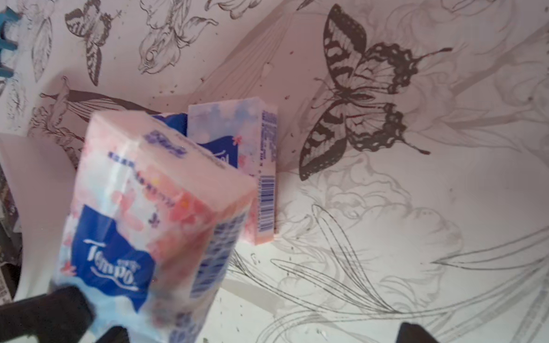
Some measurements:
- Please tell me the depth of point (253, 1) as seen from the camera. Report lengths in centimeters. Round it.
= 20
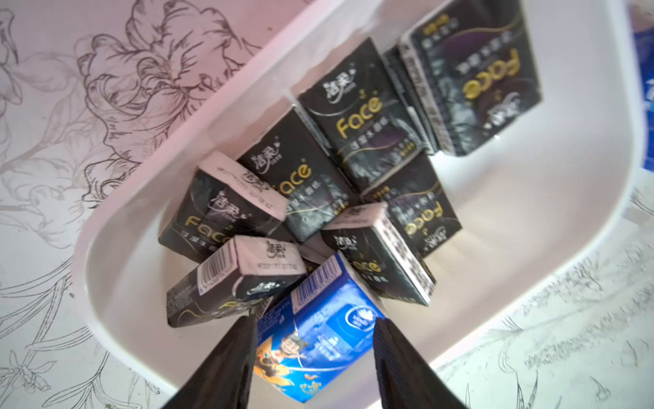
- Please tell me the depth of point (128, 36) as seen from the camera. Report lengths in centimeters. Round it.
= 12
